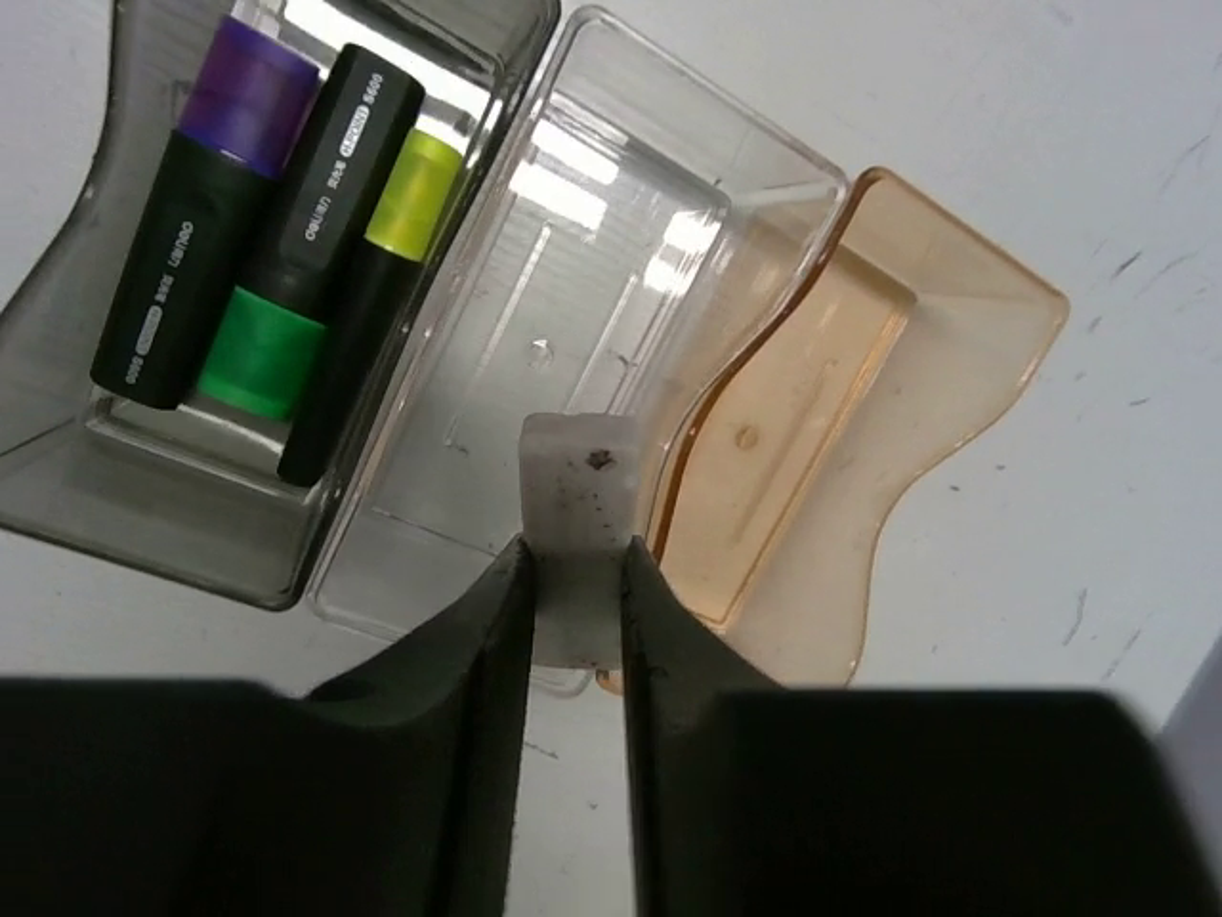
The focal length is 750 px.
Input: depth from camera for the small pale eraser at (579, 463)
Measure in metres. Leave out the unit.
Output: 0.133
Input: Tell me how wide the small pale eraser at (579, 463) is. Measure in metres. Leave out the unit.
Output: 0.019
